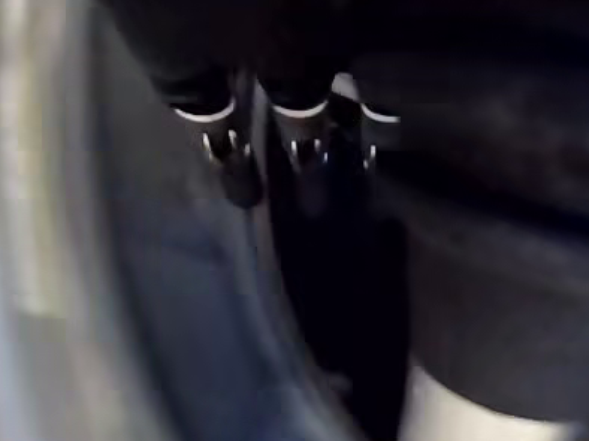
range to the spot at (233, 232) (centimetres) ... 13
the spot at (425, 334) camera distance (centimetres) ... 6
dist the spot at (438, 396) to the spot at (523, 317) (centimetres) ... 2
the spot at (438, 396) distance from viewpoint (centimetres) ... 6
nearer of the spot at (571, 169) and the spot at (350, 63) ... spot at (571, 169)
